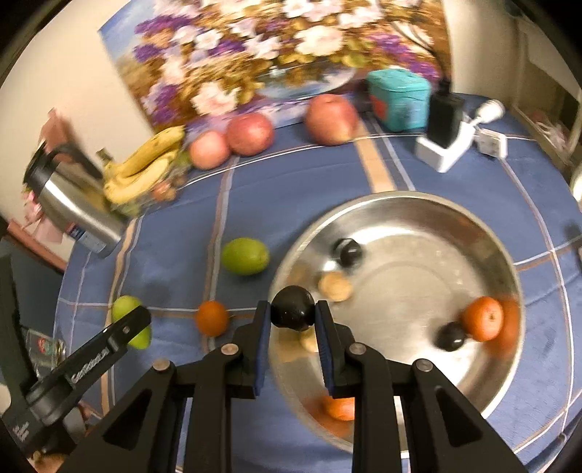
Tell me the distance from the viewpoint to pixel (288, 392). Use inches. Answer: About 6 inches.
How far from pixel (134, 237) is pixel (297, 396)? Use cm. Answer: About 38 centimetres.
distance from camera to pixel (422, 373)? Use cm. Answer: About 6 centimetres.
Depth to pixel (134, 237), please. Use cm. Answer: About 34 centimetres.
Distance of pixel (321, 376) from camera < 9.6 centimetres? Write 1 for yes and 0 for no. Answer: 0
